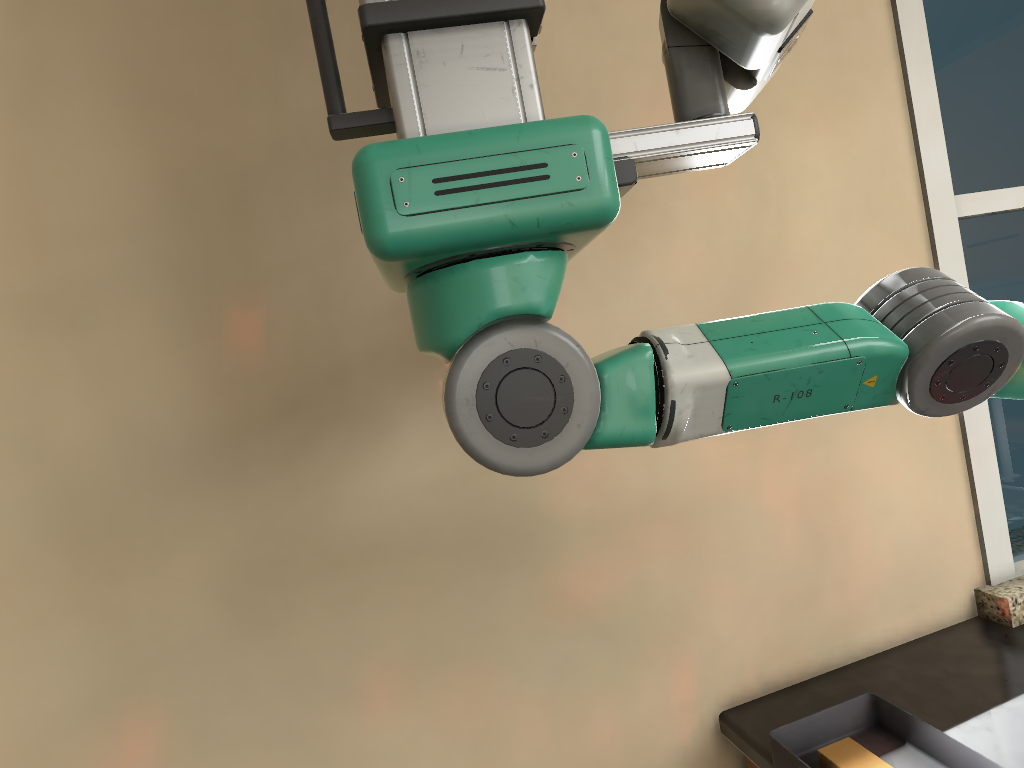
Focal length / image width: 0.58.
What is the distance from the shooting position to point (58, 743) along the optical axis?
2.403ft

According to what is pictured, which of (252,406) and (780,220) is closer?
(252,406)

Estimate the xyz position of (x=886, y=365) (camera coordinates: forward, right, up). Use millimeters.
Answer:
(477, 295, 15)

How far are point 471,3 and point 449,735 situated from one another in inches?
34.49

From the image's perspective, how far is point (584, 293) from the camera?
0.918 metres

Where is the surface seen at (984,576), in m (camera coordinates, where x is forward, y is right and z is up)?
(1.108, 0.865, -0.352)

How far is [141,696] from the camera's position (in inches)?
29.77

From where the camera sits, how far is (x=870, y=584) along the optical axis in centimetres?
104.3

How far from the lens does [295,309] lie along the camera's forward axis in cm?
81.1

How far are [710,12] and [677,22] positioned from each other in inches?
1.99

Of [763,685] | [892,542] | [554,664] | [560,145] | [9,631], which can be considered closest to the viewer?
[560,145]

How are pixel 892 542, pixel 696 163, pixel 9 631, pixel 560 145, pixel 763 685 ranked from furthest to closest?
pixel 892 542, pixel 763 685, pixel 9 631, pixel 696 163, pixel 560 145

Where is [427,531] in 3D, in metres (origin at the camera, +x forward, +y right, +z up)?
(0.851, -0.119, -0.207)

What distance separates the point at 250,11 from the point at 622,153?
0.629m

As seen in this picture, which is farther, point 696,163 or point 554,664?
point 554,664

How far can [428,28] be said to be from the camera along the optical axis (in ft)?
1.406

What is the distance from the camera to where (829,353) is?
0.466m

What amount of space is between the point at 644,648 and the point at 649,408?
24.33 inches

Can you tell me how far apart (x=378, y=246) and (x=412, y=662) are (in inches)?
25.79

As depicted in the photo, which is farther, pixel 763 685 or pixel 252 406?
pixel 763 685

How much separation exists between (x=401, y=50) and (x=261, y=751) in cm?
83.9

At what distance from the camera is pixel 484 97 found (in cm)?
43.5

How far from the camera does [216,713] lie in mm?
778
